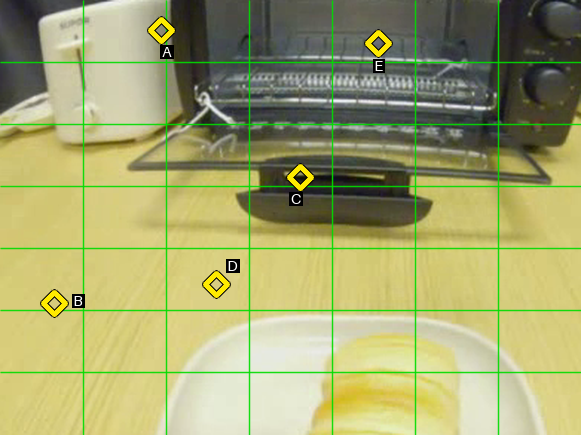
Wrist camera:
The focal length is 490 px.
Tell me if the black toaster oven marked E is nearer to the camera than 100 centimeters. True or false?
True

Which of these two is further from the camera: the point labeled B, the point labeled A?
The point labeled A

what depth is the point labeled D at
25 centimeters

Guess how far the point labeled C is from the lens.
28 centimeters

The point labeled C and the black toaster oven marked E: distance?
35 centimeters

